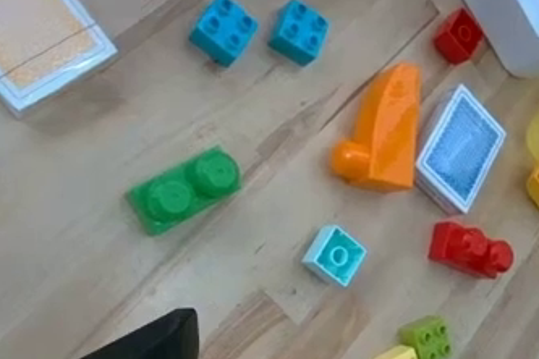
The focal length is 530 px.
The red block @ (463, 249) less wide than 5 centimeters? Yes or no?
yes

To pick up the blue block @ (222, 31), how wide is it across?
approximately 3.1 centimeters

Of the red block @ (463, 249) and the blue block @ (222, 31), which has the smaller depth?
the blue block

